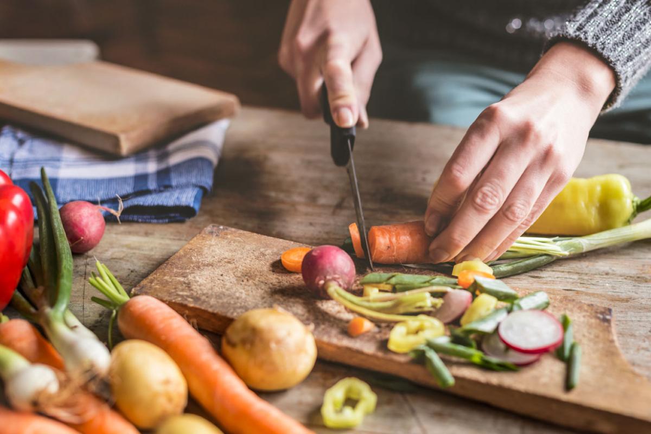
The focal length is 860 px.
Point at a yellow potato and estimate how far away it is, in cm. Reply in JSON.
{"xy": [146, 383], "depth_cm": 49.7}
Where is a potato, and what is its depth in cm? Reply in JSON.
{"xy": [269, 349], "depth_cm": 52.2}
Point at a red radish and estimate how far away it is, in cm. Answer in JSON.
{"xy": [530, 331], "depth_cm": 53.8}
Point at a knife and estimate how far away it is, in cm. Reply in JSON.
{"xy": [345, 159], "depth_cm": 65.1}
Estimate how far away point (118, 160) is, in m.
0.810
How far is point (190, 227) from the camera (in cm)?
73.1
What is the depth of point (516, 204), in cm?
62.3
